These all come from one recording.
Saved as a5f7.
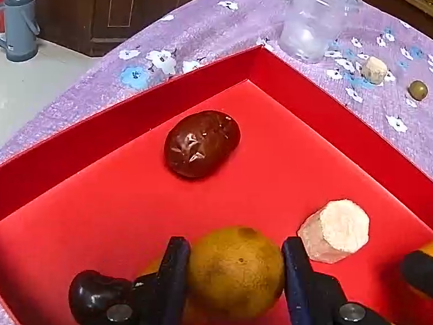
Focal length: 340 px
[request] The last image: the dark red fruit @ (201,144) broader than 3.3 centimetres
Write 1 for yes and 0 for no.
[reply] 1
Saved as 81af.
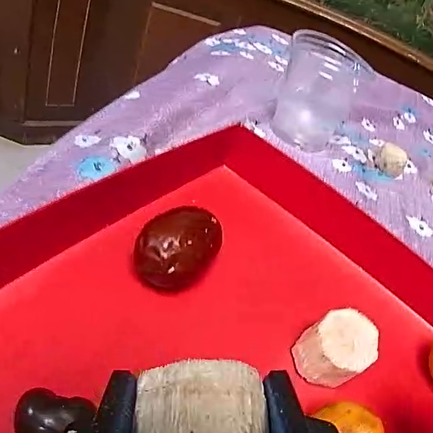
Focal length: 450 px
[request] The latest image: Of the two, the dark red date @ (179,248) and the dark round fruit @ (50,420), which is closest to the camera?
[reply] The dark round fruit.
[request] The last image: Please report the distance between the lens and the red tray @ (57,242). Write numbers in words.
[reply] Nineteen centimetres.
